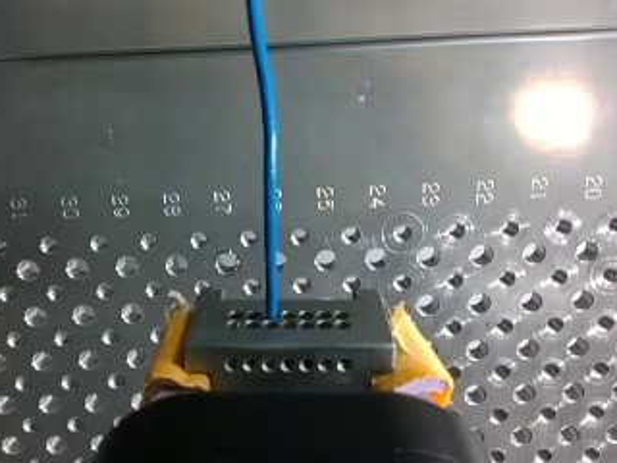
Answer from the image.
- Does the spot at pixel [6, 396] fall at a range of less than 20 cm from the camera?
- no
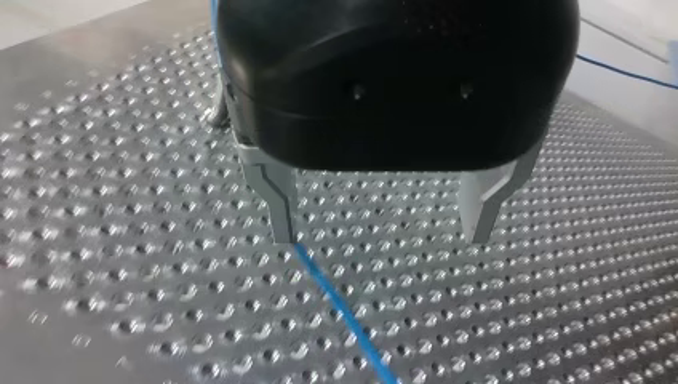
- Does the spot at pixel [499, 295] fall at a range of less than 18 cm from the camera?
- no
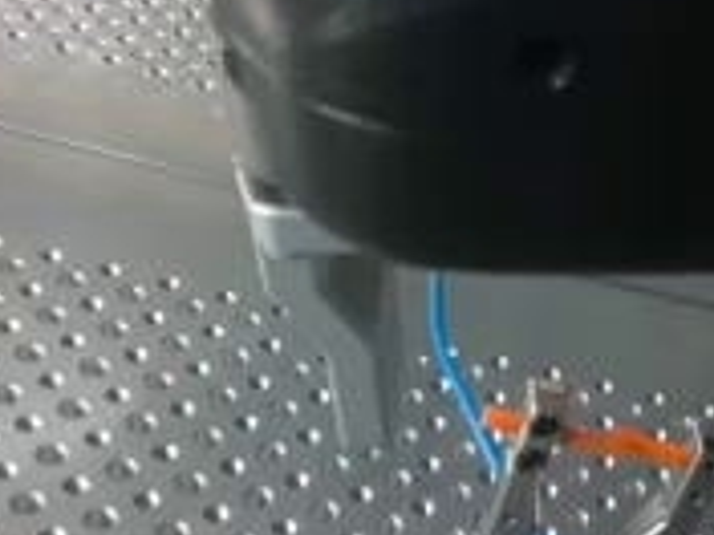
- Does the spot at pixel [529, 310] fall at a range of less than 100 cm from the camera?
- yes
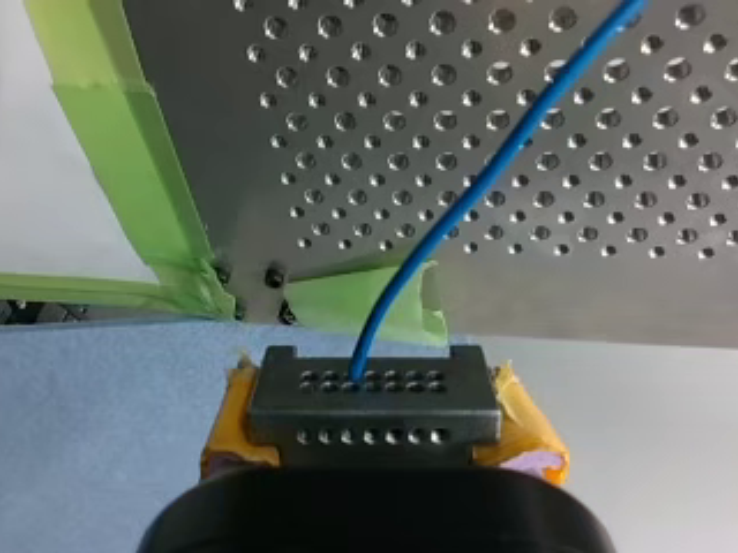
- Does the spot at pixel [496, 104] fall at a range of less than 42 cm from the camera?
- yes
